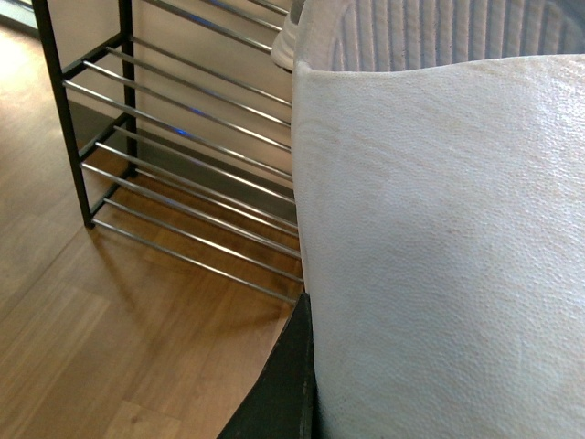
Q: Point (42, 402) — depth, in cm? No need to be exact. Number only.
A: 49
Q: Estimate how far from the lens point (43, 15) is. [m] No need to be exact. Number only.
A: 0.41
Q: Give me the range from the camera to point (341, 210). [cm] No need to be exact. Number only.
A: 7
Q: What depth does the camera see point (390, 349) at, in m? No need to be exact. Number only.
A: 0.06
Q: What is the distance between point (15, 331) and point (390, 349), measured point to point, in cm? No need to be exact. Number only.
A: 64
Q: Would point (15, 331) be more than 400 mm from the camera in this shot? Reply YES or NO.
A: YES
